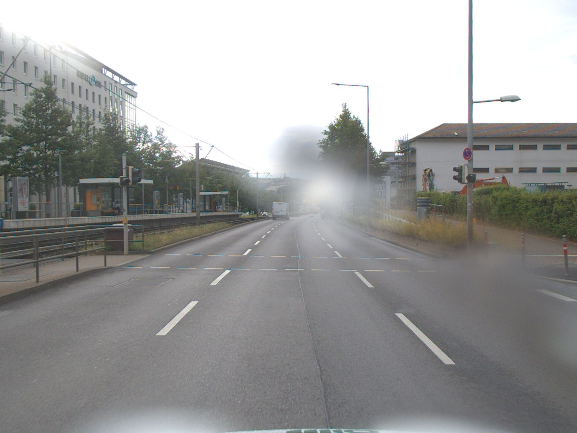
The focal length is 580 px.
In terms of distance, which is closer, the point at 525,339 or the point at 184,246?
the point at 525,339

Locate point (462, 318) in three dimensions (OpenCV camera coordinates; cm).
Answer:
(251, 141, 836)

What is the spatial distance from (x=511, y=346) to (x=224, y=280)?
7.24 metres

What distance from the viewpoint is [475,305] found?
959cm

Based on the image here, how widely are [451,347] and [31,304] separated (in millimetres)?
6574

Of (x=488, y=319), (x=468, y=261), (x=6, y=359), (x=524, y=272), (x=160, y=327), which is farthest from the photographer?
(x=468, y=261)

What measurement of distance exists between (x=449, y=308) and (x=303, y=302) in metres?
2.38

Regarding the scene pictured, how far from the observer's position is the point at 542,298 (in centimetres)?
1027

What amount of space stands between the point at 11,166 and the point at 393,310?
5897cm

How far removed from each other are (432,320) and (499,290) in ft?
12.5

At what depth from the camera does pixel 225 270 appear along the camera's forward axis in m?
14.8

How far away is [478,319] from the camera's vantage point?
27.6 ft

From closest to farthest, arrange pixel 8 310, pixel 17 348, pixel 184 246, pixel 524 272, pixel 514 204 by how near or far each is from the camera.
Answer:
pixel 17 348 → pixel 8 310 → pixel 524 272 → pixel 184 246 → pixel 514 204

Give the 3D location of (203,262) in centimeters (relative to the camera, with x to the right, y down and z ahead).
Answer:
(-245, 127, 1688)

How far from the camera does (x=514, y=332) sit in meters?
7.49

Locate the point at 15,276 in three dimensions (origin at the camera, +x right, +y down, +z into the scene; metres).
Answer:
(-6.22, 1.30, 13.44)

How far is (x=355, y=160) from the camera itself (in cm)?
6907

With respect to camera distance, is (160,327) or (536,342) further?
(160,327)

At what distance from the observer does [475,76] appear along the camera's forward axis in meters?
18.9

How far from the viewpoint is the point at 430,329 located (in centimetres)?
758

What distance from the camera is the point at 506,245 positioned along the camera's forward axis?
19.8 m

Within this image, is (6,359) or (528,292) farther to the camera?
(528,292)

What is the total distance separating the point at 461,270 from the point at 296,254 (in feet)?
21.3
